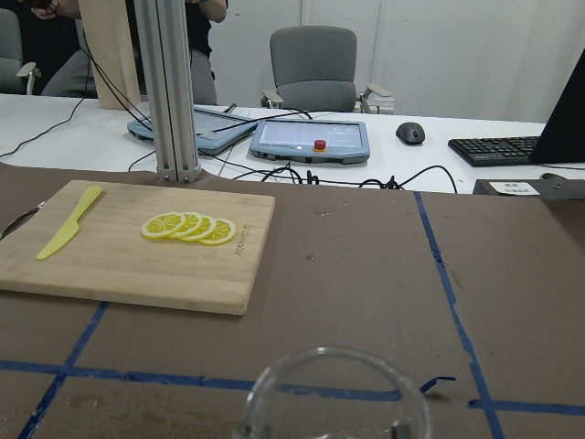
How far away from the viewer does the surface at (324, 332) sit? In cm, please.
~45.3 centimeters

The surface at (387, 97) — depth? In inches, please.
~77.0 inches

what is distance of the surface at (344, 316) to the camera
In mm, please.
~472 millimeters

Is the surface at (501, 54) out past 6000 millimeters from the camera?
nope

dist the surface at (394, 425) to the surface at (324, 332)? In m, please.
~0.117 meters

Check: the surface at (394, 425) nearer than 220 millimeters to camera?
nope

